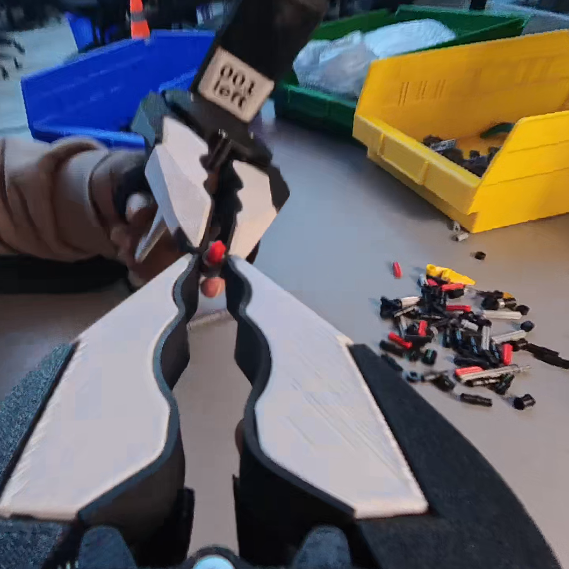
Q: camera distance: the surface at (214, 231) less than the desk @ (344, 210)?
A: Yep
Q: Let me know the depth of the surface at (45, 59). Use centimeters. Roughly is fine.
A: Approx. 415 cm
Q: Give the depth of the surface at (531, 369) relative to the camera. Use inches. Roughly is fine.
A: Approx. 11 in
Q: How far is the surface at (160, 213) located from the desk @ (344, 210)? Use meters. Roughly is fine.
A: Approx. 0.29 m
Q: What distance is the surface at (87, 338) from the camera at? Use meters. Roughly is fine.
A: Approx. 0.09 m
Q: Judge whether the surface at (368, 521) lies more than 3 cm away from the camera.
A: Yep
